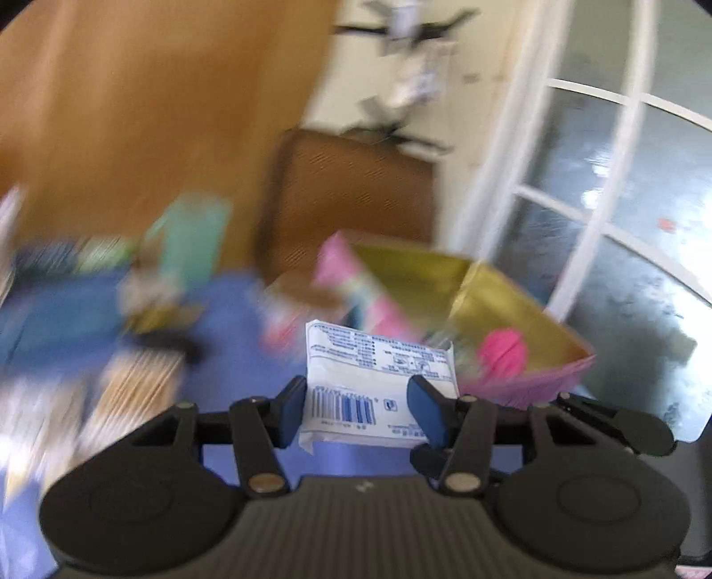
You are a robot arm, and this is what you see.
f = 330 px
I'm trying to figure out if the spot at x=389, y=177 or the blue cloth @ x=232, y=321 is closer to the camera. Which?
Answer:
the blue cloth @ x=232, y=321
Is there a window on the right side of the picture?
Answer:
Yes, there is a window with white frames on the right.
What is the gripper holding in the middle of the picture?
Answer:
It is a white packet with a printed label and a barcode.
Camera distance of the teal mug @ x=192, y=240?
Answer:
approx. 37.7 cm
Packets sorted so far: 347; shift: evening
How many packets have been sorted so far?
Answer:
347 packets
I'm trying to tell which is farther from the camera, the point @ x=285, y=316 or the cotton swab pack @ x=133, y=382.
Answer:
the point @ x=285, y=316
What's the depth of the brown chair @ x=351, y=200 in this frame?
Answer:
approx. 55.0 cm
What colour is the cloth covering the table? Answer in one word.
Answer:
Blue
